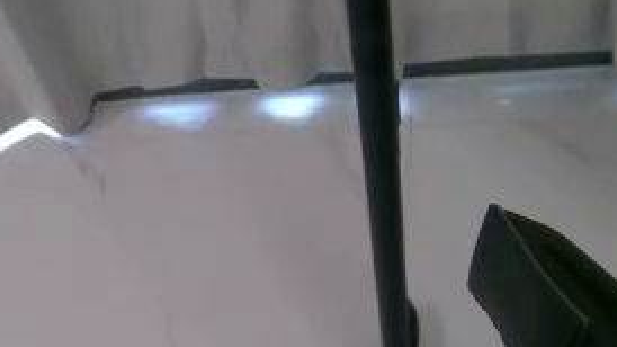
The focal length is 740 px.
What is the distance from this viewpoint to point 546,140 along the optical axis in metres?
1.171

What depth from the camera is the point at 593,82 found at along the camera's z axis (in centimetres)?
124.5

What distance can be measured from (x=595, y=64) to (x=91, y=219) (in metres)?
0.817

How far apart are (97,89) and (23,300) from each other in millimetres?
471

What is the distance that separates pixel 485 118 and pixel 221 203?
42.1 centimetres

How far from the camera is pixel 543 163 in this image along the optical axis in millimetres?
1143

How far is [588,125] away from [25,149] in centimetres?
93.6

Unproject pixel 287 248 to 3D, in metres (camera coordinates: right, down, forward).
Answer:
(-0.034, 0.110, 1.084)

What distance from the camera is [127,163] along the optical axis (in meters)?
1.262

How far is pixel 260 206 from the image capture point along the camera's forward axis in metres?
1.150

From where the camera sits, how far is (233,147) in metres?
1.257

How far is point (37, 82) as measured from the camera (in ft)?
4.118

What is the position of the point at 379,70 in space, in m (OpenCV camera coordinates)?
(0.033, -0.051, 0.395)

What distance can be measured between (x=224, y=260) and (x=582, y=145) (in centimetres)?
53.0

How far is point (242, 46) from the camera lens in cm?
129.4

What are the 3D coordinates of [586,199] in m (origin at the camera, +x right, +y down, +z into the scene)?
(0.359, 0.039, 1.086)

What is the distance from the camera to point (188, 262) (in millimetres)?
1088

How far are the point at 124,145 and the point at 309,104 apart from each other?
0.330 meters
